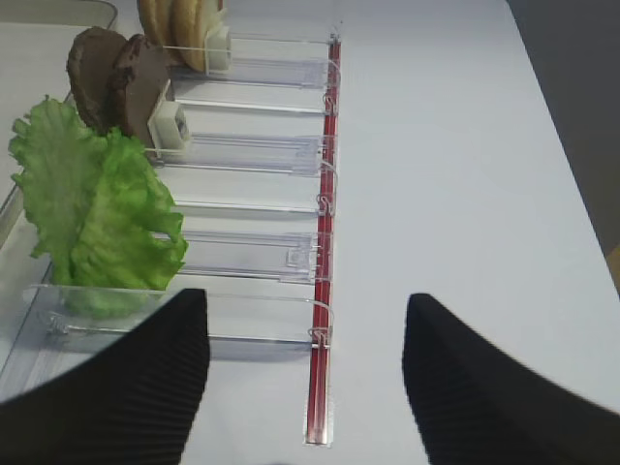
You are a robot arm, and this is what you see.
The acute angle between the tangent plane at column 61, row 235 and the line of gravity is 6 deg.
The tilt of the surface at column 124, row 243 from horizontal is 61 deg.
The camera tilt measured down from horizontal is 55 deg.
